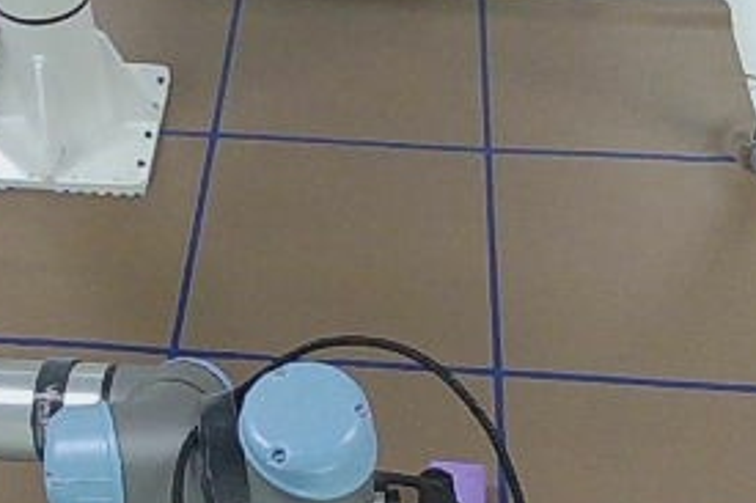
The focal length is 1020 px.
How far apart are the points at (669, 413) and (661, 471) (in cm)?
8.4
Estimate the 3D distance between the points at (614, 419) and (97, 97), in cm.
81.0
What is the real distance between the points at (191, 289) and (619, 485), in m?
0.58
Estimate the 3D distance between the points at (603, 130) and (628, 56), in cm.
17.2
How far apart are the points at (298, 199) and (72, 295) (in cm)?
33.5
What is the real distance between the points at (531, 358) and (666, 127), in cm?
48.9
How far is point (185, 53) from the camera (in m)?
1.58
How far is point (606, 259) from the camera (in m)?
1.34
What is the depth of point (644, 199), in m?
1.41
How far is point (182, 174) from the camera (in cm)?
142.9
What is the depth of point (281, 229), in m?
1.37
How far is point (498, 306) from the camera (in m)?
1.30
